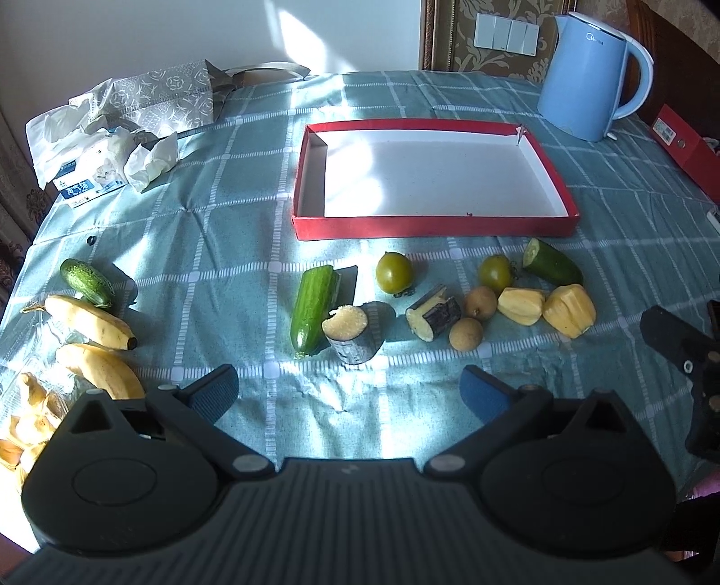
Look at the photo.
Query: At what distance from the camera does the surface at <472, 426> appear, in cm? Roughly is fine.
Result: about 23 cm
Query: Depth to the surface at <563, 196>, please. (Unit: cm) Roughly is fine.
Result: about 33 cm
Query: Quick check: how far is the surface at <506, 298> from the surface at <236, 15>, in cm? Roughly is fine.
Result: about 80 cm
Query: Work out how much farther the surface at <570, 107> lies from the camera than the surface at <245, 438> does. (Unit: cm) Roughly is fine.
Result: about 21 cm
